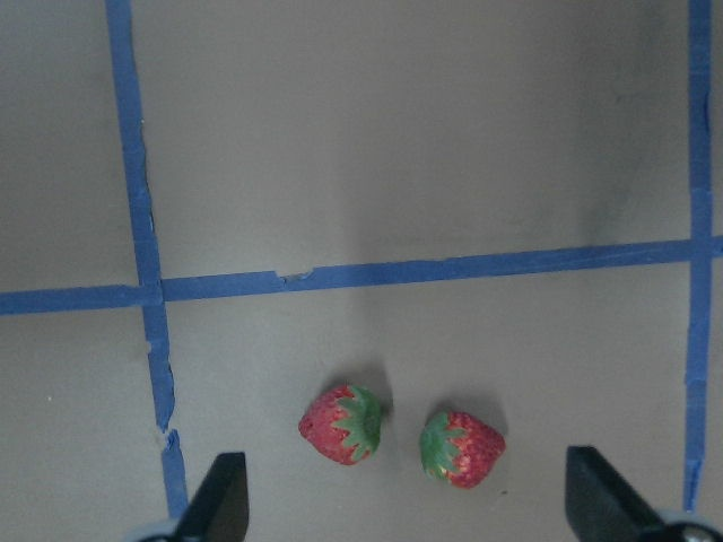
(1) For the point at (548, 486) and the point at (595, 500), whose distance to the camera is larger?
Solution: point at (548, 486)
(2) How far apart, point to point, are the point at (623, 92) and the point at (595, 500) in meters?
Solution: 0.171
(3) From the point at (149, 293), how far is the point at (34, 439) in meters?
Solution: 0.086
(4) The point at (386, 47) — depth in meters?
Solution: 0.215
(5) what depth is the point at (477, 127) at
Answer in meters.
Solution: 0.221
(6) Tell me the distance from the camera to the point at (623, 92). Answer in meters.
Solution: 0.221
(7) depth of the point at (149, 293)
Answer in meters.
Solution: 0.225
